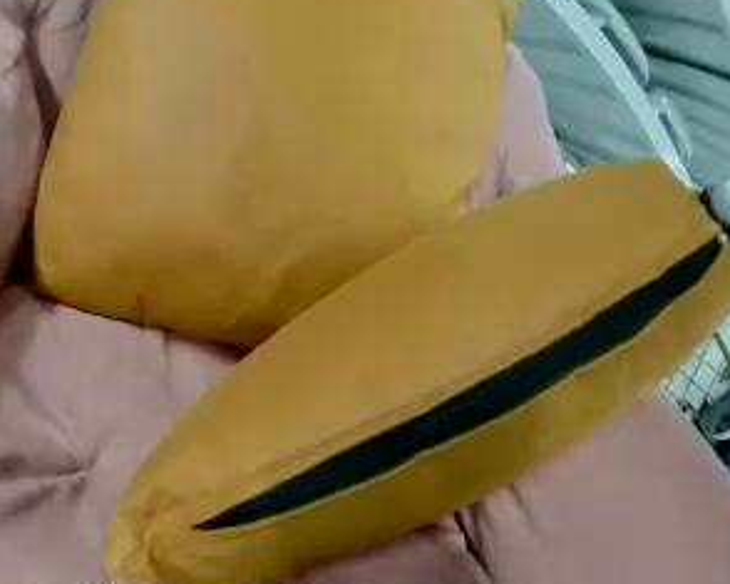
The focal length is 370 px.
- Measure how much further back the spot at pixel (254, 232) is relative to the spot at pixel (38, 374). In centimeters, please. Format: JSON
- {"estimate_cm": 8.6}
- Depth of the spot at pixel (284, 272) from the viewer in centimeters? Format: JSON
- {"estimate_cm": 27.3}
- Quick one: depth of the spot at pixel (55, 249) in centimeters? Format: JSON
- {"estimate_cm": 21.3}
- So how far is the spot at pixel (55, 249) from the spot at pixel (38, 374) in centimeters? Format: JSON
- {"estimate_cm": 9.6}
- The spot at pixel (314, 294) is less than 20 centimeters from camera, true? Format: JSON
- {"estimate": false}
- What's the straight distance from the spot at pixel (314, 294) over to the spot at pixel (254, 232) in centimeters? Format: JSON
- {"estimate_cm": 6.3}
